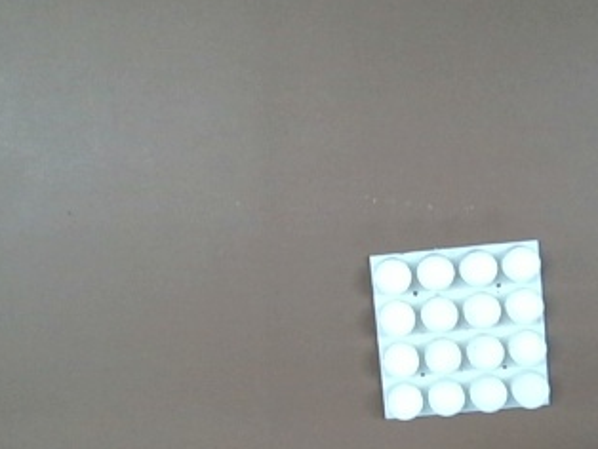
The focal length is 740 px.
Operator: Range to pixel x=330, y=267? Roughly is fine.
Robot: Roughly 22 in from the viewpoint.
Operator: What distance is pixel x=425, y=143 from the camera at? Roughly is fine.
Robot: About 22 in from the camera.
Operator: Depth reading at pixel x=398, y=12? Roughly is fine.
Robot: 22 in, roughly.
